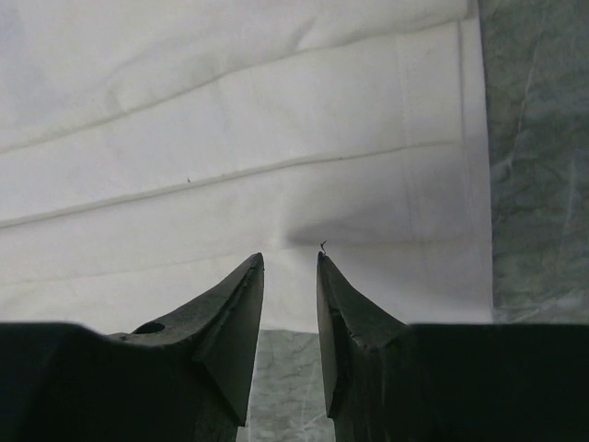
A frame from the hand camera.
Prompt: Range to point <282, 136>? [centimeters] Return JSON.
Response: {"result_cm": 15.6}

Prompt: Range to point <278, 283>? [centimeters] Return JSON.
Response: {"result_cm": 18.6}

Prompt: Range to point <317, 168>? [centimeters] Return JSON.
Response: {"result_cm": 15.7}

Prompt: Range to point <51, 192>? [centimeters] Return JSON.
Response: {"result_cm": 20.1}

Prompt: Range to point <146, 333>? [centimeters] Return JSON.
Response: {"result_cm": 7.2}

